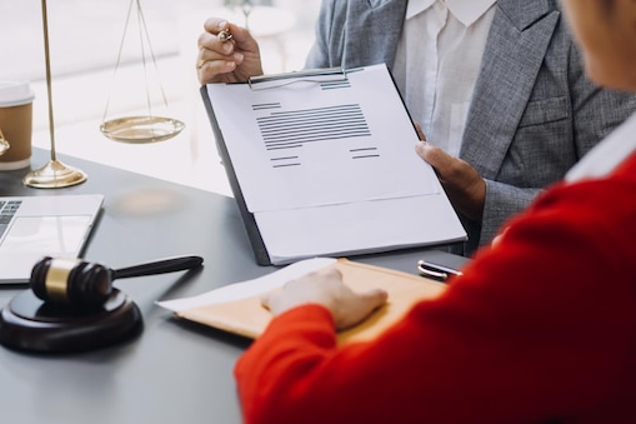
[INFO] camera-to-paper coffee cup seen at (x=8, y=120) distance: 1.98 m.
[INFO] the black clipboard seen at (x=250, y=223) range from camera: 1.70 m.
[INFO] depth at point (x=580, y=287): 1.16 m.
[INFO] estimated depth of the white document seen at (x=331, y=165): 1.76 m.
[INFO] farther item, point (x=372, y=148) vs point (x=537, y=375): Point (x=372, y=148).
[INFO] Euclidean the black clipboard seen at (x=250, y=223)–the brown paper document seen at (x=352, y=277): 0.17 m.
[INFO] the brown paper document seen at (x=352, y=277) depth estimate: 1.57 m.
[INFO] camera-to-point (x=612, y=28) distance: 1.21 m.
